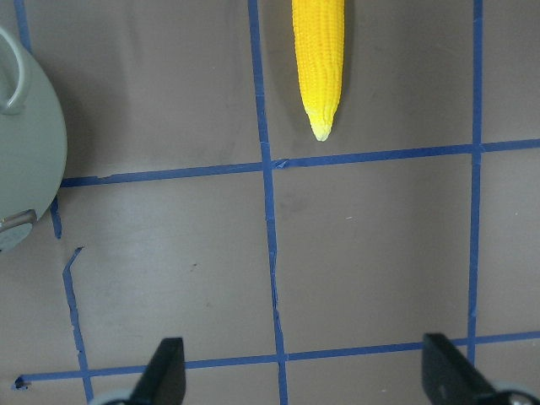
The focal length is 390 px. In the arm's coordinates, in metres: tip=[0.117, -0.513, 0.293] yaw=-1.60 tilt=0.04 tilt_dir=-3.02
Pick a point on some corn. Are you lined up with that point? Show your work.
Corn: pixel (318, 59)
Going straight down, the gripper lands at: (281, 219)
Error right in the picture ≈ 0.035 m
Error up in the picture ≈ 0.165 m
Picture right, in the arm's axes = (cos(yaw), sin(yaw)) = (cos(-1.60), sin(-1.60)) = (-0.029, -1.000)
Picture up, in the arm's axes = (-sin(yaw), cos(yaw)) = (1.000, -0.029)
Move = error right × picture right + error up × picture up = 0.035 × (-0.029, -1.000) + 0.165 × (1.000, -0.029) = (0.164, -0.040) m
Goal = tip + move = (0.117, -0.513) + (0.164, -0.040) = (0.281, -0.553) m
Distance to move = √(0.164² + (-0.040)²) = 0.169 m
Lined up (within 0.02 m)? 0.169 ≥ 0.02, so no
